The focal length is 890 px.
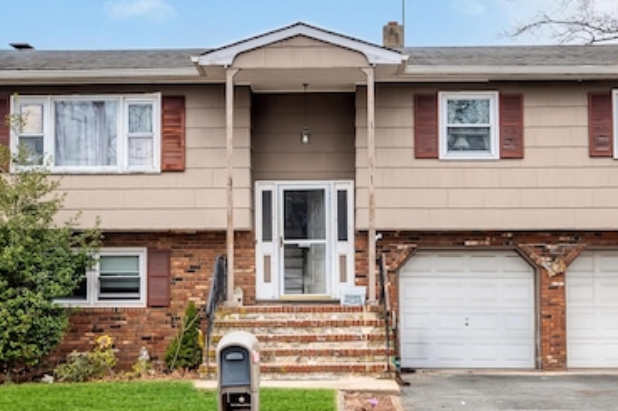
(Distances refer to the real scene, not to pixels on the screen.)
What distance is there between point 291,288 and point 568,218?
484 centimetres

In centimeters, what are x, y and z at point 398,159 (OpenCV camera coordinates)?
(150, -77, 1494)

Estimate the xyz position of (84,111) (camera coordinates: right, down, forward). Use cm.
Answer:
(-379, -159, 1515)

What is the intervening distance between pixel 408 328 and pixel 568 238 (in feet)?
10.4

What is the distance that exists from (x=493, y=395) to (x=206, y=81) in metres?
6.97

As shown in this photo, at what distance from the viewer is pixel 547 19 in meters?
24.3

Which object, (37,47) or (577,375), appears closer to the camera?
(577,375)

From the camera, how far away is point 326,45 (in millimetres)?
13739

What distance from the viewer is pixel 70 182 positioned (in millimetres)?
14854

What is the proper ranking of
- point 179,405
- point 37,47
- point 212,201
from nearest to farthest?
point 179,405
point 212,201
point 37,47

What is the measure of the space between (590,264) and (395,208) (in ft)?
12.0

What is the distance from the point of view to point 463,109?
15169mm

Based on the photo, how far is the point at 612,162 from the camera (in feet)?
49.0

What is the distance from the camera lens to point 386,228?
1488cm

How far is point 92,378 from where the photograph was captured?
13487mm

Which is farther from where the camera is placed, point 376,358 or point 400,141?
point 400,141

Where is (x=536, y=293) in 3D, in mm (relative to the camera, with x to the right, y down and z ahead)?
(3946, 1517, 15285)

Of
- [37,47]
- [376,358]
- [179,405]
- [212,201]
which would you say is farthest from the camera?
[37,47]

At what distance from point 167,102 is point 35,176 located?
275 cm

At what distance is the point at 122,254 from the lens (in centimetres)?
1512

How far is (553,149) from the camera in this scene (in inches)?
589

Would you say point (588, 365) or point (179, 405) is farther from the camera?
point (588, 365)

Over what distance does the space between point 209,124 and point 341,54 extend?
2639 mm
